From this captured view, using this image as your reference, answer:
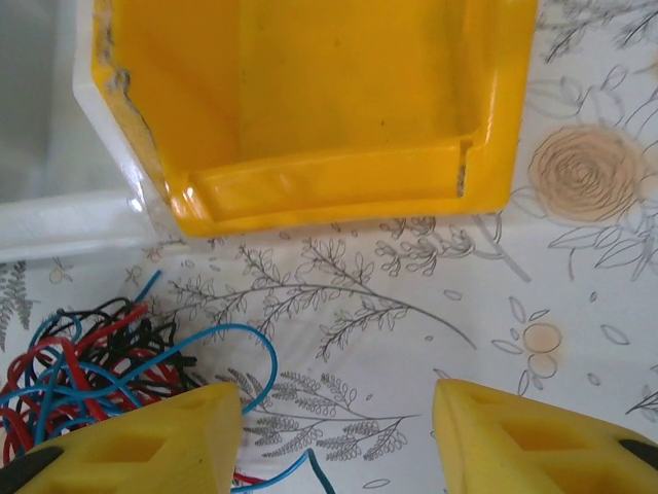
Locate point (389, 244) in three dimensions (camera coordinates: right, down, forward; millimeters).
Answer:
(24, -1, 169)

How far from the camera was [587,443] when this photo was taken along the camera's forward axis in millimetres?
63

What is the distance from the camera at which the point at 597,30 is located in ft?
0.52

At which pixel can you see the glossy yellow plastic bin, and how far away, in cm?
(308, 93), 18.4 cm

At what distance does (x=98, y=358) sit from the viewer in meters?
0.17

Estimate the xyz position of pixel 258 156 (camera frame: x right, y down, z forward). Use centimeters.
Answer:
(-3.4, -4.2, 18.7)

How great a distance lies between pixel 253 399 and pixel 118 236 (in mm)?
91

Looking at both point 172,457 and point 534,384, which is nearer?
point 172,457

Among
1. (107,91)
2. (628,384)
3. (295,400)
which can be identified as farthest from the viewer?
(295,400)

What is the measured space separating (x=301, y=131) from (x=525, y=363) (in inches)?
5.27

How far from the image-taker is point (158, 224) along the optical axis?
15.9 centimetres

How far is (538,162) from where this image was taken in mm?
158

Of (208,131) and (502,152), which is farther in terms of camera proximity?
(208,131)

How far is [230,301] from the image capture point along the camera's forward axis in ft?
0.61

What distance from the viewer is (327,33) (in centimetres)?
18.6

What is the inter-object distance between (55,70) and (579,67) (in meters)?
0.27

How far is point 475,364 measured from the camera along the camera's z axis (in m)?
0.15

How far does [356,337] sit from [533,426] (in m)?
0.10
